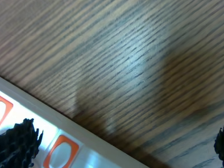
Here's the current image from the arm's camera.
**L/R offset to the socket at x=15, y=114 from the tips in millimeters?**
82 millimeters to the left, approximately.

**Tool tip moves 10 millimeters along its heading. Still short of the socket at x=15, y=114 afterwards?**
Yep

